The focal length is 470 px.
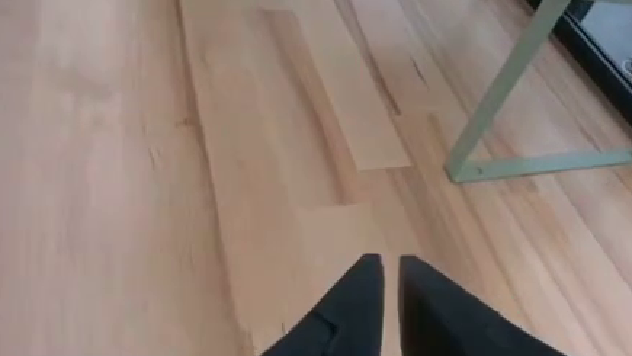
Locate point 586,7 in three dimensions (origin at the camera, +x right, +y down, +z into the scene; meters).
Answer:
(0.329, -0.207, 0.549)

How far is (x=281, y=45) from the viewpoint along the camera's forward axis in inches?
14.85

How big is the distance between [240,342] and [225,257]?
46 millimetres

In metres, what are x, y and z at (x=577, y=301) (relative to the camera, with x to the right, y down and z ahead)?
(0.166, 0.078, 0.281)

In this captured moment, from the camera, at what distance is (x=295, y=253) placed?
26.2 centimetres

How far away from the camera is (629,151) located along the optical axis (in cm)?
39.3

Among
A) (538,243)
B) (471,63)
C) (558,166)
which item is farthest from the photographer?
(471,63)

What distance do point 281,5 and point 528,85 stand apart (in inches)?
9.31

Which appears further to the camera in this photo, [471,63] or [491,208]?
[471,63]

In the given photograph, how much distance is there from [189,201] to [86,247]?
0.184ft

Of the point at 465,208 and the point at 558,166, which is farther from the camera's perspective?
the point at 558,166

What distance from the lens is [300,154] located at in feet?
1.01

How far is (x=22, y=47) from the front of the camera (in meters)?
0.32

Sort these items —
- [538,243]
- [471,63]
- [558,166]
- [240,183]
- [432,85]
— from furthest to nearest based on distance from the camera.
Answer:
1. [471,63]
2. [432,85]
3. [558,166]
4. [538,243]
5. [240,183]

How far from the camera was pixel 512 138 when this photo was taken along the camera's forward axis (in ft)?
1.22

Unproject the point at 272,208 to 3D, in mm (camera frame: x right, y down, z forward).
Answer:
(-25, 18, 278)

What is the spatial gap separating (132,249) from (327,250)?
0.10 meters

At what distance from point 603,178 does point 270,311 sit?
0.968 feet

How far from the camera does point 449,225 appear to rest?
11.74 inches

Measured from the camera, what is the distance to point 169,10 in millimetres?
374

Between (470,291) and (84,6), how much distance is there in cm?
33.1

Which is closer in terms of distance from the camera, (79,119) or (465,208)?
(79,119)

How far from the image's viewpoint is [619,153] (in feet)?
1.28
